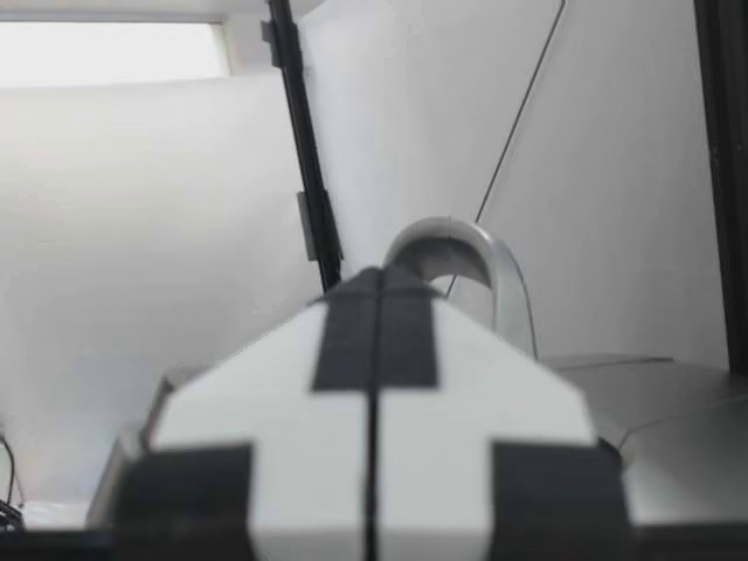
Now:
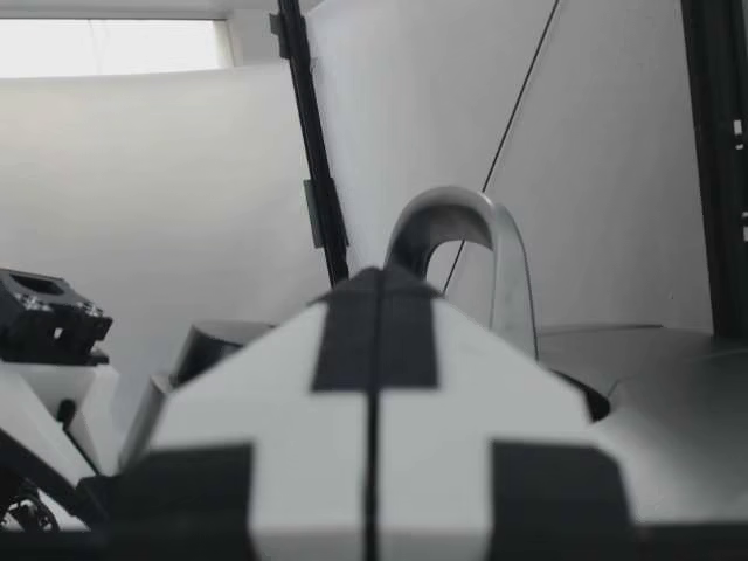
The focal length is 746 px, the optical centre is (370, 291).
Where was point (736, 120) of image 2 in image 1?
out of view
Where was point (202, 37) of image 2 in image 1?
[201, 42]
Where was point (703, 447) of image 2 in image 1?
[730, 516]
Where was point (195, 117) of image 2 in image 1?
[185, 127]
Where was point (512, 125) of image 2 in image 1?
[513, 140]
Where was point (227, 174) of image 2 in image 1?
[218, 186]
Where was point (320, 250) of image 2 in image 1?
[314, 264]
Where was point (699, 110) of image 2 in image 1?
[714, 130]
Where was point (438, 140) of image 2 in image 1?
[436, 154]
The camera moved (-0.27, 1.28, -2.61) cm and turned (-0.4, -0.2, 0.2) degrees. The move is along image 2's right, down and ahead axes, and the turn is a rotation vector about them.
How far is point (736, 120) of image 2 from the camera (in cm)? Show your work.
Same point in image 1: out of view, so can't triangulate
Estimated depth ~ 36.4 cm
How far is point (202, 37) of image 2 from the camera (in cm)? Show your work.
Same point in image 1: (201, 42)
Lens distortion: small
Corrected for the turn = (201, 42) rotated by (0.4, 0.2, -0.2) degrees = (202, 37)
Shift in x = 202 - 202 = 0 px, too small to triangulate
Estimated depth ~ 282.2 cm
